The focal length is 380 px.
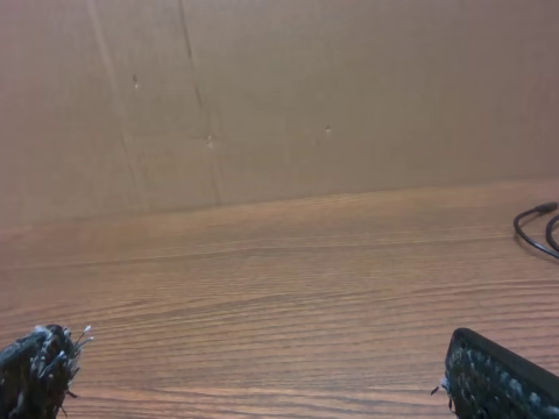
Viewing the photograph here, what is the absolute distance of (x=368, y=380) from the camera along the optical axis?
0.303 m

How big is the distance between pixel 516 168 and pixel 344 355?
448 mm

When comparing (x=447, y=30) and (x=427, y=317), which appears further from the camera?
(x=447, y=30)

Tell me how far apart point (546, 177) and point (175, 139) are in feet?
1.919

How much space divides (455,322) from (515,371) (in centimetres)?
30.2

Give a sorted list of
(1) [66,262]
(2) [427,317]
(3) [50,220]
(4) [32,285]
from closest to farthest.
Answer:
(2) [427,317], (4) [32,285], (1) [66,262], (3) [50,220]

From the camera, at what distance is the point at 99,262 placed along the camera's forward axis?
53.8 cm

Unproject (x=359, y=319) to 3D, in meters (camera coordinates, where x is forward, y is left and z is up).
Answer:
(0.365, -0.076, -0.105)

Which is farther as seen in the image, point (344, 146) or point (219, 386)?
point (344, 146)

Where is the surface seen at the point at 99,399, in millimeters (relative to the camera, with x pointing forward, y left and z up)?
(317, 155, -164)

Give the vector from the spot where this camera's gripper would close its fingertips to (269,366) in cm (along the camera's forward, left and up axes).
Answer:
(23.4, 0.5, -10.2)

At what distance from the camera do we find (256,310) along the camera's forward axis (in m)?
0.398

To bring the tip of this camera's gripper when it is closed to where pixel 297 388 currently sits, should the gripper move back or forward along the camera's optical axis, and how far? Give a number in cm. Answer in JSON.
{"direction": "forward", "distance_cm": 20.9}

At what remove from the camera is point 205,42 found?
55.4 cm

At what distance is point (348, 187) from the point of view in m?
0.631

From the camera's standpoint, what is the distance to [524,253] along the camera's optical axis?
423mm

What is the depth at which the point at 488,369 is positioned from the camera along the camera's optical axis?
81 mm

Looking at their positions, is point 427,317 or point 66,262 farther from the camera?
point 66,262

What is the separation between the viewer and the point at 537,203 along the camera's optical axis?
1.707 feet

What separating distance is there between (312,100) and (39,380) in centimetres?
54.7

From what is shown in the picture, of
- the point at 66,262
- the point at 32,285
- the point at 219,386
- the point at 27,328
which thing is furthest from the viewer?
the point at 66,262

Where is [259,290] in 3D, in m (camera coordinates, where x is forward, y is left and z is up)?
(0.427, 0.024, -0.091)

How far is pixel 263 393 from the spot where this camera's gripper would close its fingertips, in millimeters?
238

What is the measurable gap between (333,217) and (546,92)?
0.347 metres

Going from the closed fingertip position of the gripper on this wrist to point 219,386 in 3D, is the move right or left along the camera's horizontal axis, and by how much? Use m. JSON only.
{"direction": "left", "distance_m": 0.047}

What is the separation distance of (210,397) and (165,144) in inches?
17.16

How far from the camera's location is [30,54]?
0.582 metres
